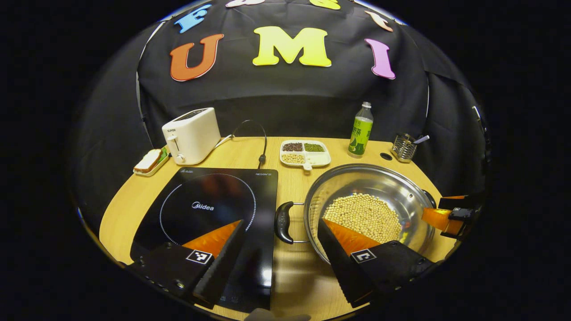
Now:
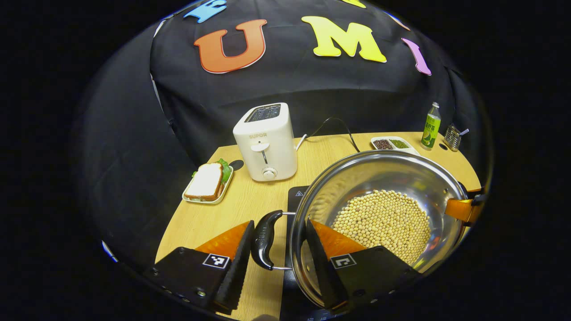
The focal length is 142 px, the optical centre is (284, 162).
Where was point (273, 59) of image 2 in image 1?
[219, 70]
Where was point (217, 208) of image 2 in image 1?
[149, 180]
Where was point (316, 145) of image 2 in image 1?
[235, 144]
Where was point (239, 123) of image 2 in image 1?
[172, 121]
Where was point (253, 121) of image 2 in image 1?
[179, 120]
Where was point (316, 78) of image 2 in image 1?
[250, 86]
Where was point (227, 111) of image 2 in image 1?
[181, 111]
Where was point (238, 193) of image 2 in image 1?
[164, 171]
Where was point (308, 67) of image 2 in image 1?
[246, 76]
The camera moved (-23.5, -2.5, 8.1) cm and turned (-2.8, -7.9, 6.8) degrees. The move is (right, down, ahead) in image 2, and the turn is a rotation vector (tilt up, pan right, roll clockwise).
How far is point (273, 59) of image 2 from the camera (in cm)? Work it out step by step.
In image 1: (219, 70)
Lens distortion: too large to triangulate
Estimated depth ≈ 37.9 cm
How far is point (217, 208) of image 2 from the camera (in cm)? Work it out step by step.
In image 1: (149, 180)
Lens distortion: too large to triangulate
Estimated depth ≈ 28.6 cm
